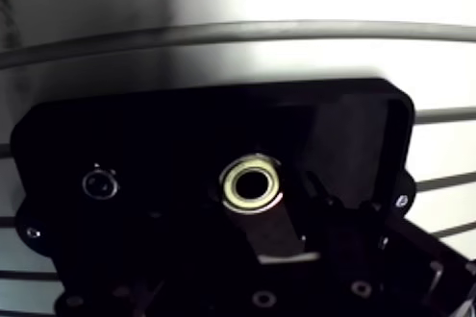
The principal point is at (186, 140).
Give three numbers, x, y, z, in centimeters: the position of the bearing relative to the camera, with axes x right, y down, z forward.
(3.3, 2.0, 17.8)
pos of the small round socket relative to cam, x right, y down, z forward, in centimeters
(-4.3, 2.2, 18.1)
